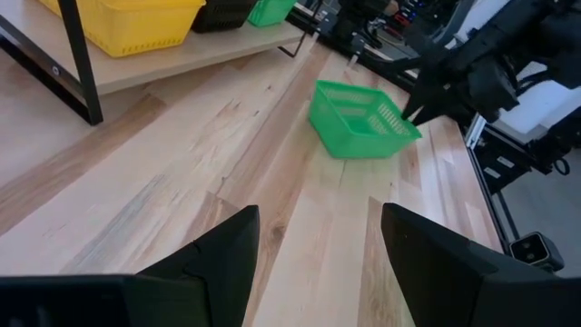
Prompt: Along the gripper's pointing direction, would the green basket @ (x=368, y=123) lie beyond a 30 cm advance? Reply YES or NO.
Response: YES

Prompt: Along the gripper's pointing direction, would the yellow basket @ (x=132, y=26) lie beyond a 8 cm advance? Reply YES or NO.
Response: YES

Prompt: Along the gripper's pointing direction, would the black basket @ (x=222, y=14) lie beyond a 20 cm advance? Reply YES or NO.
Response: YES

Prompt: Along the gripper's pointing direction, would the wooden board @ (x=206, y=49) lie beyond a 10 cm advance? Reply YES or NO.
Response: YES

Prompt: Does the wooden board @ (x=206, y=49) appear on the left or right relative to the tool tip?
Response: left

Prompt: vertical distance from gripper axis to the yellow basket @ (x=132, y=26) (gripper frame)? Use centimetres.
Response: up 8.4 cm

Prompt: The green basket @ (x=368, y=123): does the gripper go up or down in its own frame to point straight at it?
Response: down

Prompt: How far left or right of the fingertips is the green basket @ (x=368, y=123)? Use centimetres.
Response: right 11.8 cm

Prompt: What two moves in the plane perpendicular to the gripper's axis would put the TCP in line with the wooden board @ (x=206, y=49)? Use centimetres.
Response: left 11.9 cm / up 6.8 cm

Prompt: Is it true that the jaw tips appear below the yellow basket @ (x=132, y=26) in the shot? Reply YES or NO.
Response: YES

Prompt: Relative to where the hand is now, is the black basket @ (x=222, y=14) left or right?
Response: left

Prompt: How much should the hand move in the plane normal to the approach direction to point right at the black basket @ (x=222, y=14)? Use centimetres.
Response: left 10.2 cm / up 11.0 cm

